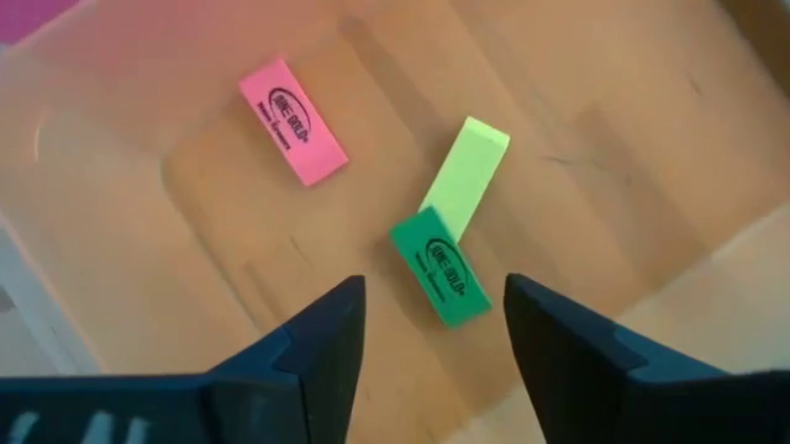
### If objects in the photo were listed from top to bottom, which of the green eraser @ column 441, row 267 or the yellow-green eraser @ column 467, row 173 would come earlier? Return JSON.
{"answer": "the yellow-green eraser"}

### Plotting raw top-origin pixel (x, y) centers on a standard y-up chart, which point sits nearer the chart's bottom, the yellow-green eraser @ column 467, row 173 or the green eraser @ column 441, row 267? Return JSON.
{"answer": "the yellow-green eraser"}

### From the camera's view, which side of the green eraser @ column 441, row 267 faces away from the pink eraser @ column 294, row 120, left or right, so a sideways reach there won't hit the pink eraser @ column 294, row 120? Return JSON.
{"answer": "right"}

